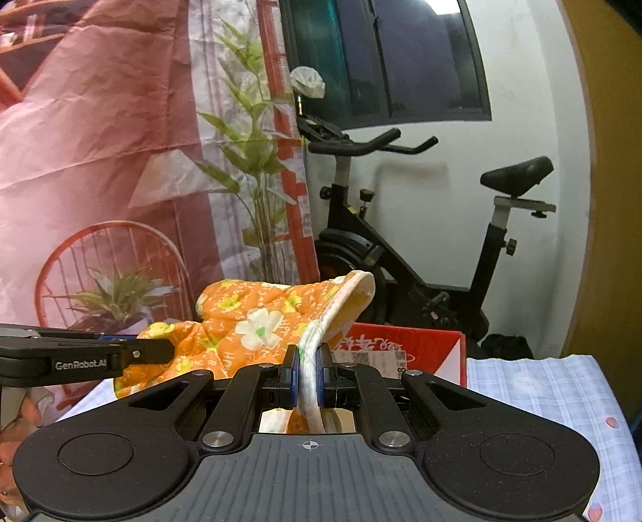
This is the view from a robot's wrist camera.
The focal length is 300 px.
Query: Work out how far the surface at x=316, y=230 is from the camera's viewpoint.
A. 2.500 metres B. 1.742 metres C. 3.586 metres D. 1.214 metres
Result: D. 1.214 metres
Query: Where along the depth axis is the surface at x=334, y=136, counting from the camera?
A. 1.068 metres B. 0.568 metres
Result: A. 1.068 metres
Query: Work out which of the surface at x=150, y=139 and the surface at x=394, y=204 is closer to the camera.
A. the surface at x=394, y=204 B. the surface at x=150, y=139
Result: B. the surface at x=150, y=139
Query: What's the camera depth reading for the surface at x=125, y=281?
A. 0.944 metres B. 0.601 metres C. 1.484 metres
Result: B. 0.601 metres
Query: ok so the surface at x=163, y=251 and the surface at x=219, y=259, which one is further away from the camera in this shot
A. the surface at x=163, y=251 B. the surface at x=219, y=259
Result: B. the surface at x=219, y=259
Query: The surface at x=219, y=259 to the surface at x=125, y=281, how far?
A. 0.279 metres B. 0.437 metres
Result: A. 0.279 metres
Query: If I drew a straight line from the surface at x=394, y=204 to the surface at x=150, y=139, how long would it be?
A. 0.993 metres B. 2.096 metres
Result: A. 0.993 metres
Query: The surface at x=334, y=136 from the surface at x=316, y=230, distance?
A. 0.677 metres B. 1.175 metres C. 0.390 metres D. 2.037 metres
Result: C. 0.390 metres
